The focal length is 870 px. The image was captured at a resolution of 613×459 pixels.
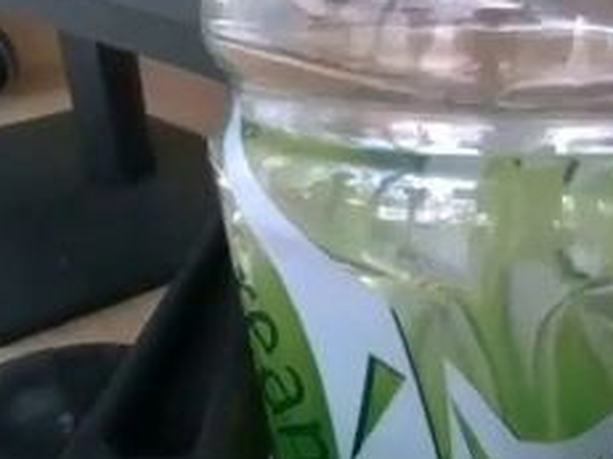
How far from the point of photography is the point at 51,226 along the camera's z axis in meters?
0.379

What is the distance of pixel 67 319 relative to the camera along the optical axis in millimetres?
323

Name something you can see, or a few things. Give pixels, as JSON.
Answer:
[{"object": "bottle", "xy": [513, 285]}]

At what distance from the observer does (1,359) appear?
12.04 inches

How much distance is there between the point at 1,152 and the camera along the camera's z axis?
461mm

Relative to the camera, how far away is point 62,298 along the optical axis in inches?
12.96

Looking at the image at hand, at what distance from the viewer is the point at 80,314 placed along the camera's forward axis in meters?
0.327
